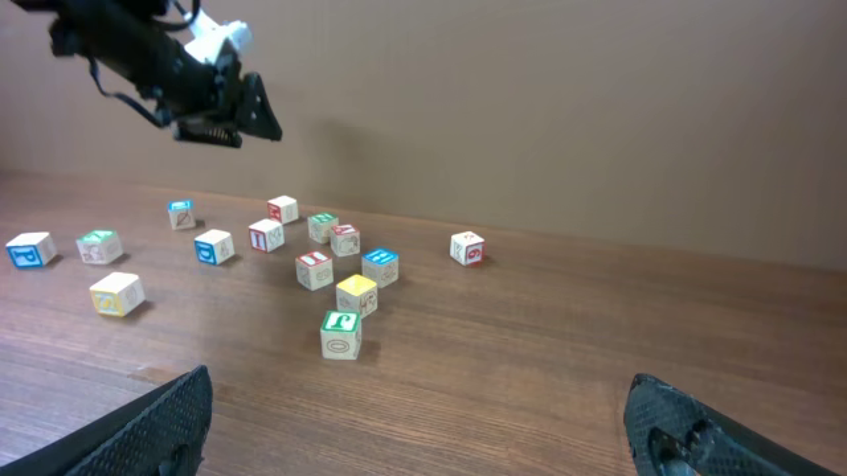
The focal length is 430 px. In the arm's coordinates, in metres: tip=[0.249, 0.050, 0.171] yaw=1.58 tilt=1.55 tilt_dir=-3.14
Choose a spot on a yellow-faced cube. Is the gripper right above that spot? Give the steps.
Yellow-faced cube: at (357, 288)
Spot straight below the gripper: below the image
Gap right in the image ≈ -0.053 m
Gap up in the image ≈ 0.283 m
Image right, in the arm's axes = (cos(yaw), sin(yaw)) = (cos(1.58), sin(1.58)) = (-0.009, 1.000)
Image up, in the arm's axes = (-sin(yaw), cos(yaw)) = (-1.000, -0.009)
Move = gap right × image right + gap up × image up = -0.053 × (-0.009, 1.000) + 0.283 × (-1.000, -0.009) = (-0.283, -0.056) m
Target = tip + move = (0.249, 0.050) + (-0.283, -0.056) = (-0.034, -0.006) m
Distance to move = √((-0.283)² + (-0.056)²) = 0.288 m
Lined up (within 0.02 m)? 0.288 ≥ 0.02, so no
